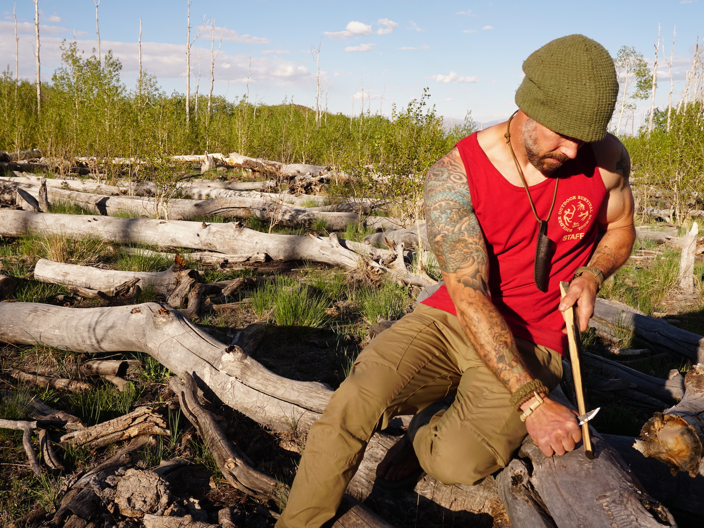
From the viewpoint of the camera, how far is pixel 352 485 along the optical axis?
253 cm

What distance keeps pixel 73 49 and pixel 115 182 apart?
6803 mm

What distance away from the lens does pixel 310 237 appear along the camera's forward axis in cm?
676

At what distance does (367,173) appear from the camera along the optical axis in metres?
8.71

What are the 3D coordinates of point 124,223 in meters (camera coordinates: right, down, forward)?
(-3.44, -0.60, 7.22)

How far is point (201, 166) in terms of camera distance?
17.9 metres

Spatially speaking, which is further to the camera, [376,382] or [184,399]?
[184,399]

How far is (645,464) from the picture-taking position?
223cm

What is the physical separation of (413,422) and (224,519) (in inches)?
40.0

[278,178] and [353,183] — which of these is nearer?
[353,183]

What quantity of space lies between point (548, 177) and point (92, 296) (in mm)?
4861

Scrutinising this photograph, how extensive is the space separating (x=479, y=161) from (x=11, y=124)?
54.2ft

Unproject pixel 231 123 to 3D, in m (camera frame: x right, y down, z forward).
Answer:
(-5.00, -5.82, 19.81)

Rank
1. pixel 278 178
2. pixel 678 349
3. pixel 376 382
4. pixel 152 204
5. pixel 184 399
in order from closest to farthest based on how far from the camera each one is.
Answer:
pixel 376 382 → pixel 184 399 → pixel 678 349 → pixel 152 204 → pixel 278 178

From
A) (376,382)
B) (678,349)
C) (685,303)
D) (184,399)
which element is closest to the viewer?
(376,382)

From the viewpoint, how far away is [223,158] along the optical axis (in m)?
16.5

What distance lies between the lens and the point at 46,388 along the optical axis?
11.6 ft

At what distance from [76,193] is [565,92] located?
967 centimetres

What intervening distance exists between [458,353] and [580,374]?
588 millimetres

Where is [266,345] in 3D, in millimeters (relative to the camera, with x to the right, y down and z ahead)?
(-774, 739, 4305)

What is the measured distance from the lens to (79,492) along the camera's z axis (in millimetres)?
2373

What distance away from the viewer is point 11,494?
2.53m

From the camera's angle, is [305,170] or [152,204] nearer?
[152,204]
